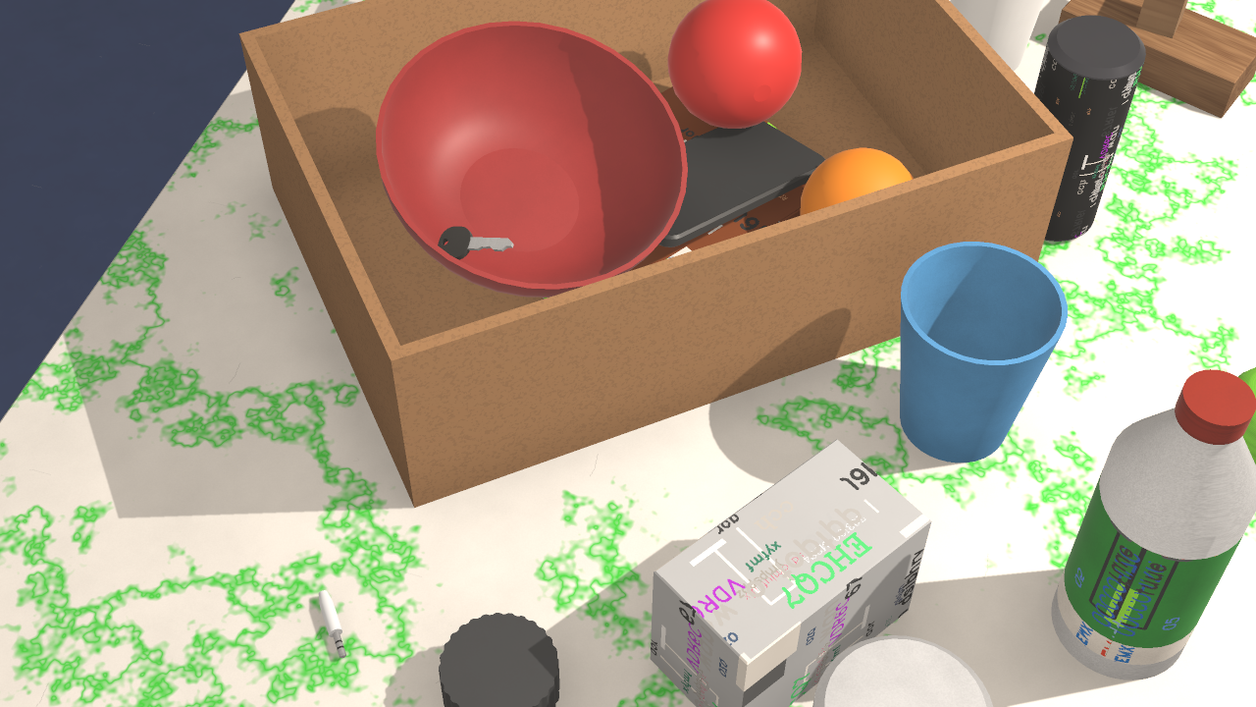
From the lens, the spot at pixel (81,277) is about 218.3 centimetres away.
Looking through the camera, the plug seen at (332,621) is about 81.4 centimetres away.
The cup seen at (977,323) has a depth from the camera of 89.1 centimetres.
